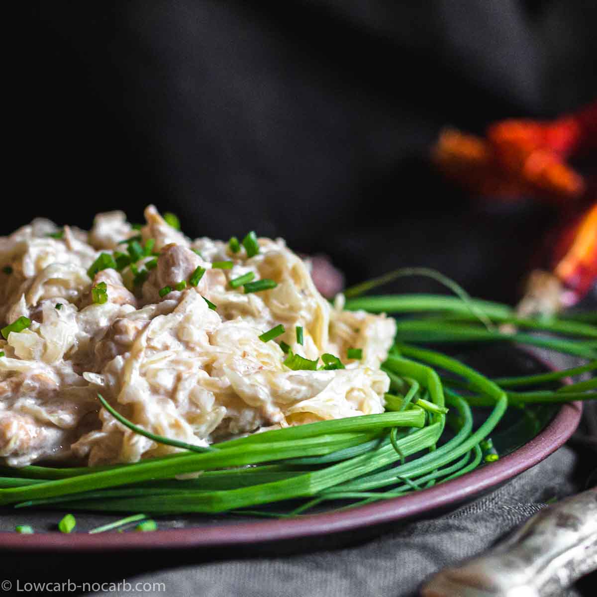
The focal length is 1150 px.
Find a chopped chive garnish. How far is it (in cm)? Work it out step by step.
Location: (117, 523)
Endpoints: (89, 532), (146, 515)
Apparent size = √((146 - 89)² + (532 - 515)²) = 59 px
True size ≈ 1.8 cm
Distance from the camera = focal length · true size / apparent size = 1150 · 1.8 / 59 = 35.1 cm
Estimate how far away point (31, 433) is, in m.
0.370
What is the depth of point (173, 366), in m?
0.379
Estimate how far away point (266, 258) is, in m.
0.446
